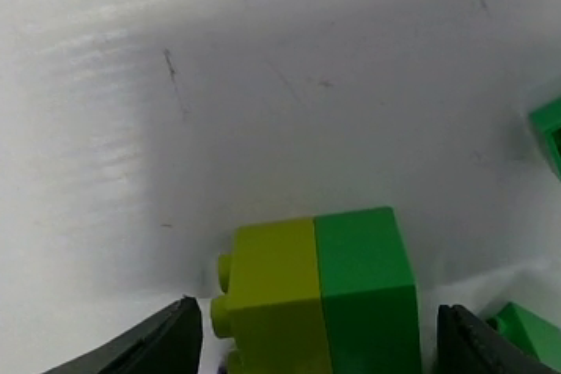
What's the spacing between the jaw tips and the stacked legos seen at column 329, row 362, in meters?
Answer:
0.022 meters
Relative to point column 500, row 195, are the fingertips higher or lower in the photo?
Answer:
lower
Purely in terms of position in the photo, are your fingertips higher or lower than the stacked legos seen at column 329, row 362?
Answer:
higher
